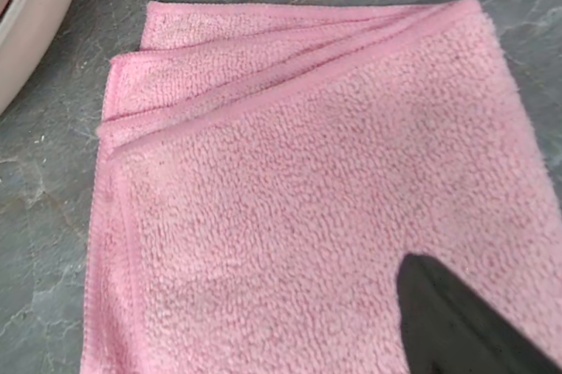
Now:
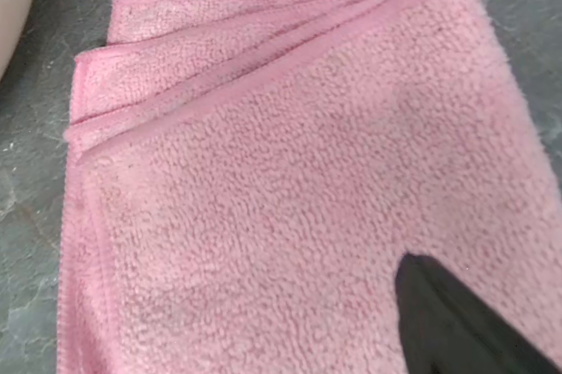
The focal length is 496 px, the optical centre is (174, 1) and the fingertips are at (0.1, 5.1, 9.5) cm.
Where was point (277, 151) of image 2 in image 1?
[300, 159]
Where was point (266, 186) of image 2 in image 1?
[288, 190]
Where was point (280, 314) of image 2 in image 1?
[298, 307]
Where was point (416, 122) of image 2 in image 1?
[432, 140]
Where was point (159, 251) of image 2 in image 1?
[184, 244]
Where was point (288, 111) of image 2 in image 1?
[312, 123]
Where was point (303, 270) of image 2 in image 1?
[320, 268]
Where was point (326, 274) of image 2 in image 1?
[341, 274]
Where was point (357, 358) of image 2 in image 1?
[367, 352]
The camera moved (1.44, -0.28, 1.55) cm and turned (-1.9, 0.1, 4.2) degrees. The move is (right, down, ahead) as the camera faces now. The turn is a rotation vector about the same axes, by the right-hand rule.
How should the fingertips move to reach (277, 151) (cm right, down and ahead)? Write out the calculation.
Same point in image 1: (300, 159)
Lens distortion: small
With the camera's turn undone = (300, 159) rotated by (1.9, -0.1, -4.2) degrees = (308, 132)
Shift in x = 308 − 277 = 31 px
Pixels from centre = 308 − 174 = 134 px
Depth = (focal length × move right − pixels from centre × move ahead) / shift = (496 × 1.44 − 134 × 1.55) / 31 = (714.24 − 207.7) / 31 = 506.54 / 31 = 16.3 cm
Right of the camera ≈ 3.4 cm
Down from the camera ≈ 4.6 cm
From the fingertips = (right, down, depth) − fingertips = (3.4, 4.6, 16.3) − (0.1, 5.1, 9.5) = (3.3, -0.5, 6.8) cm
Would the fingertips close on that exact spot? no
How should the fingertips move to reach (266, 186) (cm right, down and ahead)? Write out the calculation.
Same point in image 1: (288, 190)
Lens distortion: small
With the camera's turn undone = (288, 190) rotated by (1.9, -0.1, -4.2) degrees = (299, 163)
Shift in x = 299 − 266 = 33 px
Pixels from centre = 299 − 174 = 125 px
Depth = (focal length × move right − pixels from centre × move ahead) / shift = (496 × 1.44 − 125 × 1.55) / 33 = (714.24 − 193.75) / 33 = 520.49 / 33 = 15.8 cm
Right of the camera ≈ 2.9 cm
Down from the camera ≈ 5.5 cm
From the fingertips = (right, down, depth) − fingertips = (2.9, 5.5, 15.8) − (0.1, 5.1, 9.5) = (2.8, 0.4, 6.3) cm
Would the fingertips close on that exact spot? no
